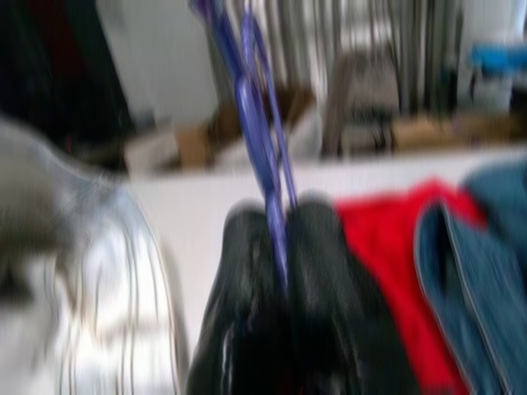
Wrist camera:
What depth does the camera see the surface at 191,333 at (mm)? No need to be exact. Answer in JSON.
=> {"answer_mm": 250}
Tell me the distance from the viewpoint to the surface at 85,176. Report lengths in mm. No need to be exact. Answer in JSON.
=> {"answer_mm": 270}
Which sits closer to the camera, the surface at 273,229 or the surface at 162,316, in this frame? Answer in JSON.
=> {"answer": "surface at 273,229"}
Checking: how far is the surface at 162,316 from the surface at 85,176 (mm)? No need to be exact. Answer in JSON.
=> {"answer_mm": 130}
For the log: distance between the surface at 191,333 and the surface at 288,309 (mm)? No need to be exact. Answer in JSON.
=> {"answer_mm": 212}
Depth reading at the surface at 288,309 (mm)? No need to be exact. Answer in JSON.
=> {"answer_mm": 64}
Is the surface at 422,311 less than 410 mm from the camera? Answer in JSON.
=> {"answer": true}
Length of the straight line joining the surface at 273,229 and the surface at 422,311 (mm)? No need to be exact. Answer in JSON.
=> {"answer_mm": 157}
